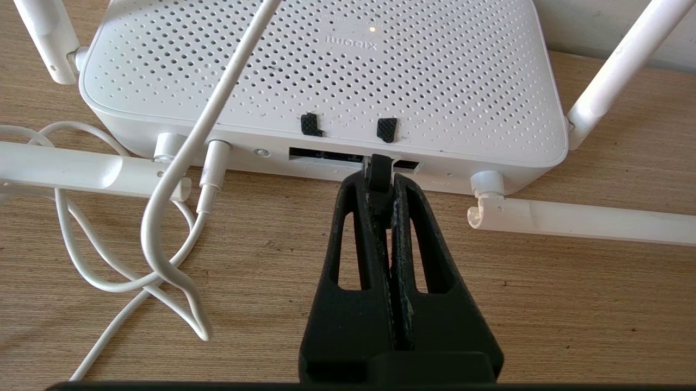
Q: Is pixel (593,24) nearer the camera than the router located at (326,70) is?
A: No.
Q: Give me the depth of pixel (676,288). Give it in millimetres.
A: 177 mm.
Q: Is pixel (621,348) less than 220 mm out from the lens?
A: Yes.
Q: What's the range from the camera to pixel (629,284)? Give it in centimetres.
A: 17.4 cm.
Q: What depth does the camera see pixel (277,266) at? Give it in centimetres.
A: 15.1 cm.
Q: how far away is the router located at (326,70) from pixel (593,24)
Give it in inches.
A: 7.3 in.
